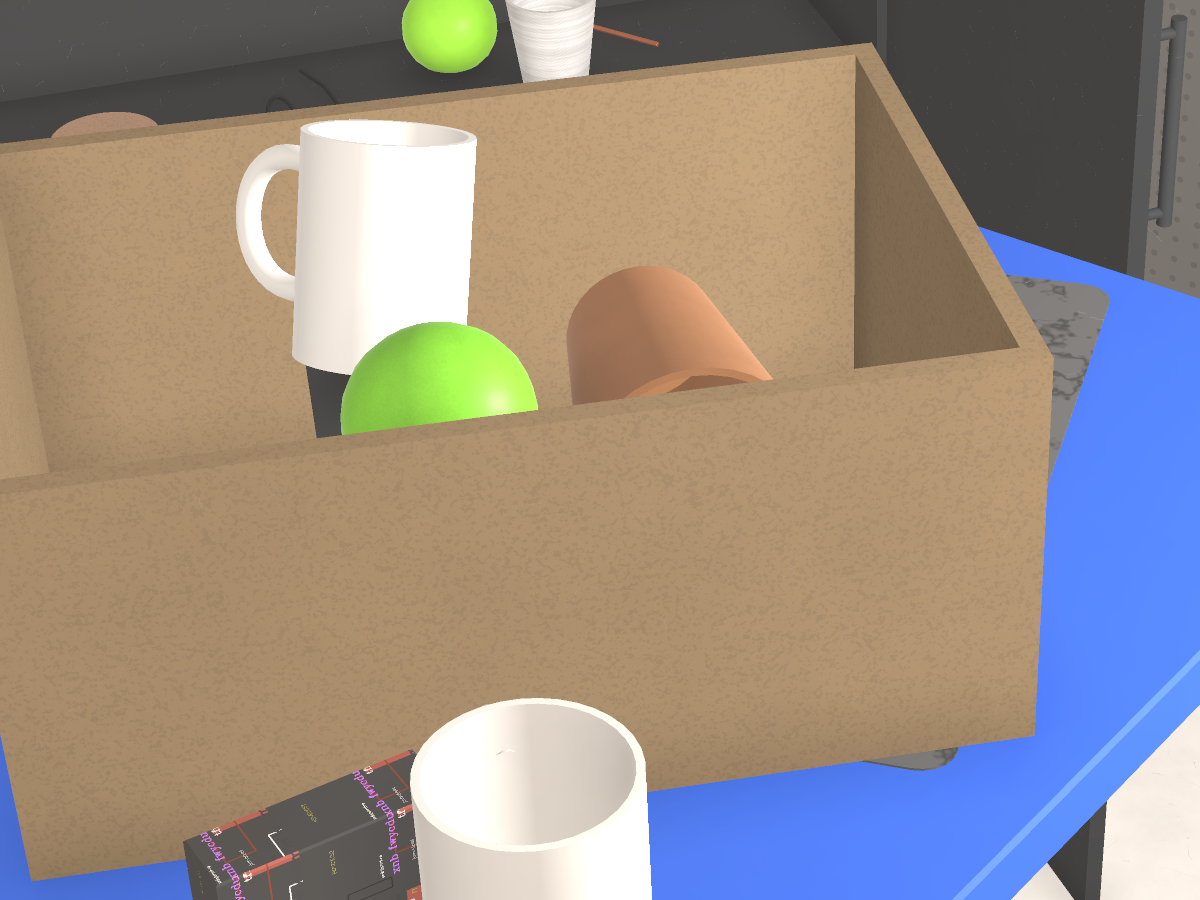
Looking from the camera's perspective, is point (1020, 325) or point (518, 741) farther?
point (1020, 325)

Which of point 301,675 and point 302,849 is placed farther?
point 301,675

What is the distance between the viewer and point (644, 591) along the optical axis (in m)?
1.006

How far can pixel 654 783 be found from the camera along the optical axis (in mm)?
1056

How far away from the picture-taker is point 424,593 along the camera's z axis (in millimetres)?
991

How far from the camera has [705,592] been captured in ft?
3.317

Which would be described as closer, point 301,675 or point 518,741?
point 518,741

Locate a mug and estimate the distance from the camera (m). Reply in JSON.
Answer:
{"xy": [367, 233], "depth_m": 1.061}

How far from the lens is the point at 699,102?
1186 mm

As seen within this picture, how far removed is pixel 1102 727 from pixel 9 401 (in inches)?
17.31

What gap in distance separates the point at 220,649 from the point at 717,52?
1.450m

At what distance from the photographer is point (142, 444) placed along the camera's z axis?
1232 millimetres

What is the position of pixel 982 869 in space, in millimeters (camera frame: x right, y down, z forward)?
(138, 151, 1016)

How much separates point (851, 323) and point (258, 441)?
269mm

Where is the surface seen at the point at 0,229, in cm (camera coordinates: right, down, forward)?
(-24.5, -9.0, 114.9)

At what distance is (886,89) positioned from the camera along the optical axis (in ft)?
3.797

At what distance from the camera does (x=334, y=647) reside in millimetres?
997

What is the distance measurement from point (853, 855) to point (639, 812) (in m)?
0.162
